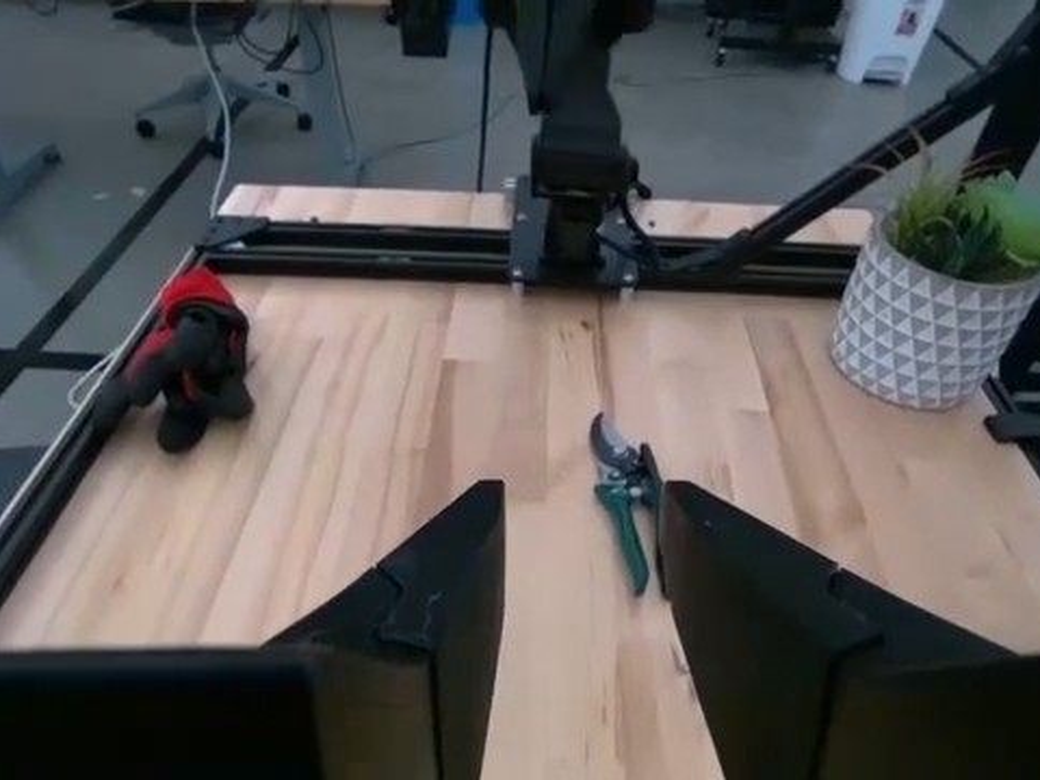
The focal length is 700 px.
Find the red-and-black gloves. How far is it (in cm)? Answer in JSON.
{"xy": [196, 356], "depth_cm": 53.5}
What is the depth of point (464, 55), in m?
3.628
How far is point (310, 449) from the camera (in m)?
0.539
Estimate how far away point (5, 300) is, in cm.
207.3
